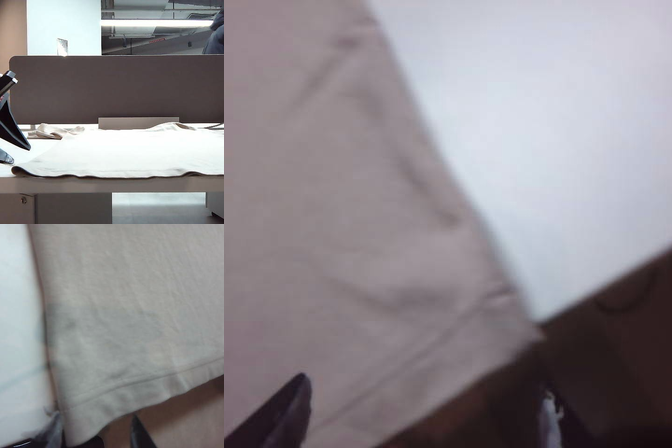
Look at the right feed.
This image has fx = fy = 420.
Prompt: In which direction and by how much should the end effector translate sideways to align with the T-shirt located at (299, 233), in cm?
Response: 7.7 cm to the left

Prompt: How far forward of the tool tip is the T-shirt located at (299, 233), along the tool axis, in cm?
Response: around 11.8 cm

